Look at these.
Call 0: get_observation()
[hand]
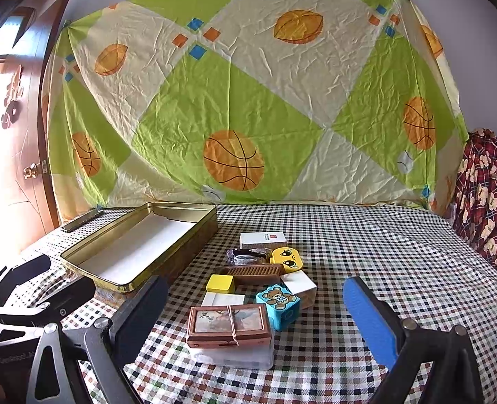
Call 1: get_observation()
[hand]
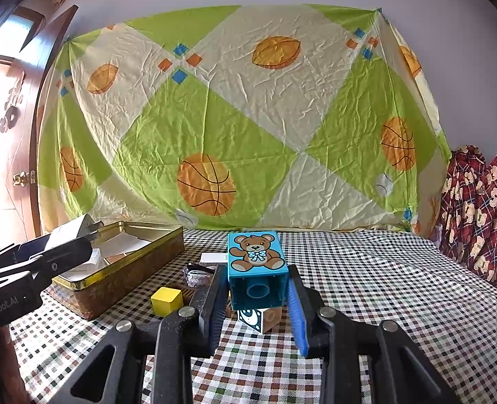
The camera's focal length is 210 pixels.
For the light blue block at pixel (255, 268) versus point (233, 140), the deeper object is point (233, 140).
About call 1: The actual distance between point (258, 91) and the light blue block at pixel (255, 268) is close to 50.4 cm.
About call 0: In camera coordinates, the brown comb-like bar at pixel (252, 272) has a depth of 25.7 cm.
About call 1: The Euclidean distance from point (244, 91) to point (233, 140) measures 13.5 cm.
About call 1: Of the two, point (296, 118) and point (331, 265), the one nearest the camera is point (331, 265).
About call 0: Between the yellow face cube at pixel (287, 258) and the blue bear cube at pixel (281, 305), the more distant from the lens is the yellow face cube.
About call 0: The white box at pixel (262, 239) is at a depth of 34.8 cm.
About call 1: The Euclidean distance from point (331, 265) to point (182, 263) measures 26.9 cm.
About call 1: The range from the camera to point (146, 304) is 22.6 cm.
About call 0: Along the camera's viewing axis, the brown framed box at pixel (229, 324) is 16.1 cm out.
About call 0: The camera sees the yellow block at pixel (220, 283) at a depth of 24.3 cm.
